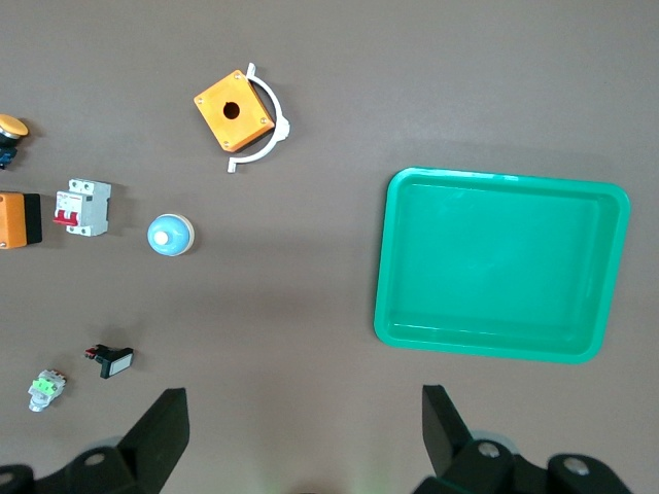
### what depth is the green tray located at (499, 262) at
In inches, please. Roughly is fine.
23 inches

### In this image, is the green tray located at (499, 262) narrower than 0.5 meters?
yes

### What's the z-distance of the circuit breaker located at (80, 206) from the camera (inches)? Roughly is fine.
21 inches

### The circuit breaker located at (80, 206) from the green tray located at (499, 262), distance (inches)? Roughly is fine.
24 inches

